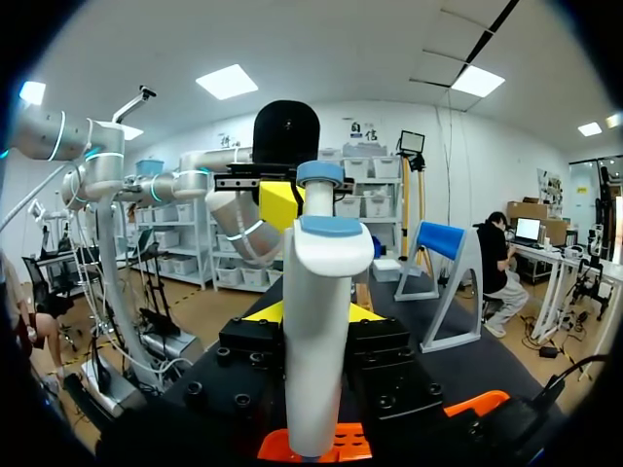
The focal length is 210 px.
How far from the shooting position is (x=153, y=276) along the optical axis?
2.757m

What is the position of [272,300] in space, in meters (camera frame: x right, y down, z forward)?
(-0.153, 0.256, 0.679)

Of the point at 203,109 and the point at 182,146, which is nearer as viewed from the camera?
the point at 203,109

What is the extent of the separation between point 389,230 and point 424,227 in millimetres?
2141

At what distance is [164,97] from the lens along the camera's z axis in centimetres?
177.7

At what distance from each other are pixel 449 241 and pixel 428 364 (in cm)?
27.0

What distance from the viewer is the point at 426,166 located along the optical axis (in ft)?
7.986

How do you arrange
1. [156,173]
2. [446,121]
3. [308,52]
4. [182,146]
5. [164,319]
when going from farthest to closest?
[182,146] → [156,173] → [446,121] → [308,52] → [164,319]

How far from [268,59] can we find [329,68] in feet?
2.237

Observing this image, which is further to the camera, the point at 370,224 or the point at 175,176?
the point at 370,224

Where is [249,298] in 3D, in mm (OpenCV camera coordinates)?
(-815, 878, 2346)

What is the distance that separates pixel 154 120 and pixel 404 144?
144.81 inches

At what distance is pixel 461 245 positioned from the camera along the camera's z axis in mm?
324

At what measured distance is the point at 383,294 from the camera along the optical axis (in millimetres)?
695

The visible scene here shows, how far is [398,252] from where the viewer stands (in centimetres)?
237.9

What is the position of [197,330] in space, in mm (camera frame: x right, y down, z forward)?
(-1105, 963, 1508)

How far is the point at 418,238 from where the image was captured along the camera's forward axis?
0.590 m

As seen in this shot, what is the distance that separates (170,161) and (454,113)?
4.962m

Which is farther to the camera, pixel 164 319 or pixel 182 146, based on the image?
pixel 182 146

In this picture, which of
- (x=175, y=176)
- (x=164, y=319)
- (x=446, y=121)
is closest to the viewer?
(x=175, y=176)

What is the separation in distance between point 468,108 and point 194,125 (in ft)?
14.971

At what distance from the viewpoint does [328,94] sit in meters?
2.392

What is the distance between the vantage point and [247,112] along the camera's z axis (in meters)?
2.756
